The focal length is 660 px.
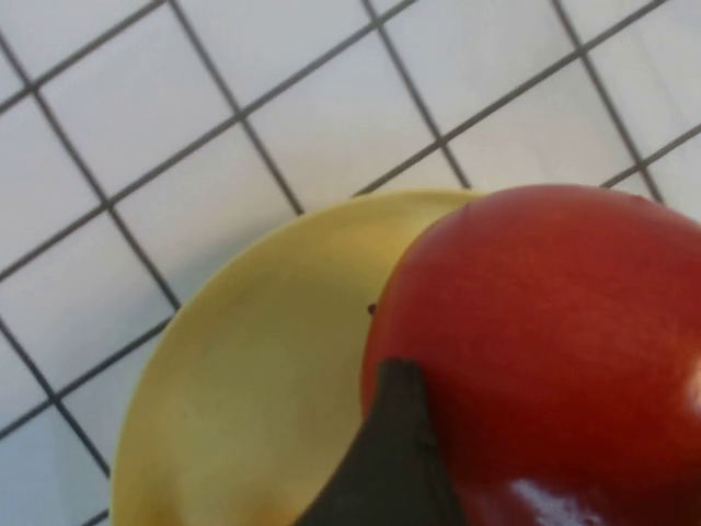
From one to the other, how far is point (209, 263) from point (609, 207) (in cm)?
13.6

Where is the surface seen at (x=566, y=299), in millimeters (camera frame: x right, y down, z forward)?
(33, 4, 99)

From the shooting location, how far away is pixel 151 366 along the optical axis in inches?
7.80

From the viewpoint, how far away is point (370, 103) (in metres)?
0.208

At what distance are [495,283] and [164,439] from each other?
14.4 centimetres

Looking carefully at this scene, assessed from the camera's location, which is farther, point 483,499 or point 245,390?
point 245,390

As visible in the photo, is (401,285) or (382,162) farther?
(382,162)

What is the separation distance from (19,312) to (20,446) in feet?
0.147

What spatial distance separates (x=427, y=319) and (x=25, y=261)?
156 mm

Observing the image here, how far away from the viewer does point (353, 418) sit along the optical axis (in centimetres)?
21.7

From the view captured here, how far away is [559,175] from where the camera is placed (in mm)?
210

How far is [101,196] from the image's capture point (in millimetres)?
211

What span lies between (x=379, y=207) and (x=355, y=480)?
0.126 meters

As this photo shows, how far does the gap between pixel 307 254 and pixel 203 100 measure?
0.059 meters

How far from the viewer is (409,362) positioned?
0.110m

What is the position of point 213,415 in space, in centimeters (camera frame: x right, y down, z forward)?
(-4.3, 4.7, 21.5)

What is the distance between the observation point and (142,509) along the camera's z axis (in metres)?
0.210

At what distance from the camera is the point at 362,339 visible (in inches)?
8.38

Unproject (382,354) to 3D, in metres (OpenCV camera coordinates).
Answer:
(0.006, 0.015, 0.118)

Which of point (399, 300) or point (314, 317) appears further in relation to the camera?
point (314, 317)

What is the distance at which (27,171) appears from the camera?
8.28 inches
